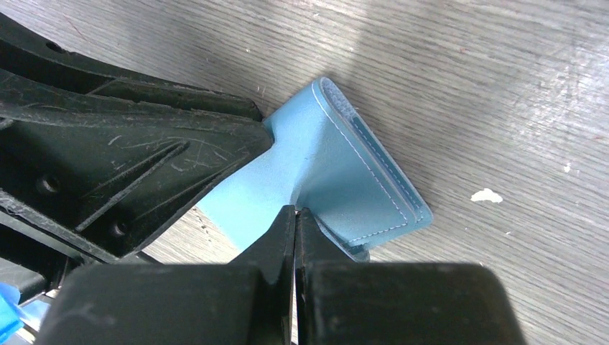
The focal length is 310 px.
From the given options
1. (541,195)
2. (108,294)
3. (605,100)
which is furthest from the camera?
(541,195)

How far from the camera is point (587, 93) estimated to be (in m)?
0.095

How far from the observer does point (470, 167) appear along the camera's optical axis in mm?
120

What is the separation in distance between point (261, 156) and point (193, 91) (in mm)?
41

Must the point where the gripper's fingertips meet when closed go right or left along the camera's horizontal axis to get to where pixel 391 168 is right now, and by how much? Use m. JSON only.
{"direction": "right", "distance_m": 0.040}

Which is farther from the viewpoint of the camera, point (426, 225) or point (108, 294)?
point (426, 225)

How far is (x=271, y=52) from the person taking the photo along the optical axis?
131 millimetres

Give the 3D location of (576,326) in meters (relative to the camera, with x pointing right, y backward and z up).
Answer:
(0.123, -0.137, -0.067)

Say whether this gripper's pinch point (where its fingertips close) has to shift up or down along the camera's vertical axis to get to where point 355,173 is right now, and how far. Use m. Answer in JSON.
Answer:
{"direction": "up", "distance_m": 0.019}

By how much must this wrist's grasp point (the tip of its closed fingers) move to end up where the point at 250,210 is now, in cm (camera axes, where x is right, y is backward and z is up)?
(-2.3, -1.4, 0.0)

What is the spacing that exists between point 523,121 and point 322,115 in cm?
7.0

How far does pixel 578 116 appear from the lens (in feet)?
0.322

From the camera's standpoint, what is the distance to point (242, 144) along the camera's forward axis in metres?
0.130

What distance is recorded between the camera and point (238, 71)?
0.142 meters

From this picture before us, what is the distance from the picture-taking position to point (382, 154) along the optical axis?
127 mm

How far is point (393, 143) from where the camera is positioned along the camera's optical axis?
129 millimetres

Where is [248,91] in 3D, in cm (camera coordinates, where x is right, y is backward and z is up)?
(-2.4, -14.5, 4.0)

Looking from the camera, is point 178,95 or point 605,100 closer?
point 605,100

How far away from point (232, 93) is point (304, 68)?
41 mm

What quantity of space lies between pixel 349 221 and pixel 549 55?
0.298 ft

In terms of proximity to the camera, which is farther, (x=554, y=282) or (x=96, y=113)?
(x=554, y=282)

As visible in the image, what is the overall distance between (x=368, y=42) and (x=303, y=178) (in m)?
0.061

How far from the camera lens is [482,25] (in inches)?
3.80

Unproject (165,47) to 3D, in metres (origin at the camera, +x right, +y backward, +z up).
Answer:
(-0.067, -0.152, 0.064)

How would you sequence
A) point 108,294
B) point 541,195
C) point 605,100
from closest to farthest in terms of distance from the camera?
point 108,294 < point 605,100 < point 541,195

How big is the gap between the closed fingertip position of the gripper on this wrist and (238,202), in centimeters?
3.4
